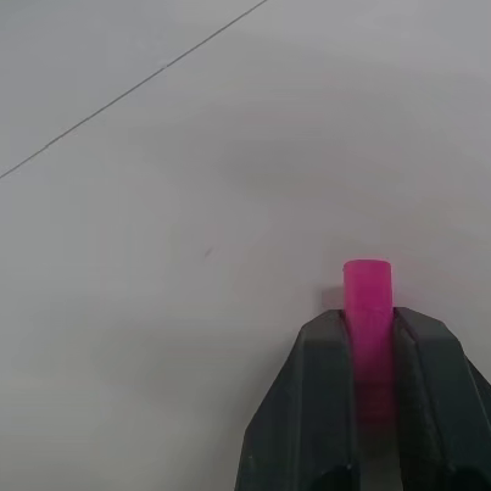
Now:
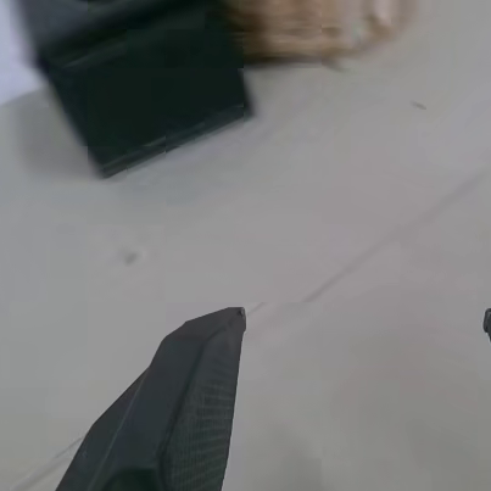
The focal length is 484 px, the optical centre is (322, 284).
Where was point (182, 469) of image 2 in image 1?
on the gripper
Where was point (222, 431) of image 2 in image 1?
on the gripper
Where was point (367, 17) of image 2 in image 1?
out of view
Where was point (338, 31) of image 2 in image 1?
out of view
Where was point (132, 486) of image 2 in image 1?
on the gripper
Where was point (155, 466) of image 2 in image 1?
on the gripper
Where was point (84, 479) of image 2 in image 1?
on the gripper
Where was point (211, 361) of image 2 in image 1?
on the gripper
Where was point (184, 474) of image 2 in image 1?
on the gripper
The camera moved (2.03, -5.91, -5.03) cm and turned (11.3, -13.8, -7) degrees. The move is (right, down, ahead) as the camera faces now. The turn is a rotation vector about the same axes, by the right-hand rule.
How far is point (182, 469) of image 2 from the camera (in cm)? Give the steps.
In image 1: it moves with the camera, so can't triangulate
Estimated depth ≈ 6.4 cm
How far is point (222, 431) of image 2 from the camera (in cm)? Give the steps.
In image 1: it moves with the camera, so can't triangulate
Estimated depth ≈ 8.2 cm
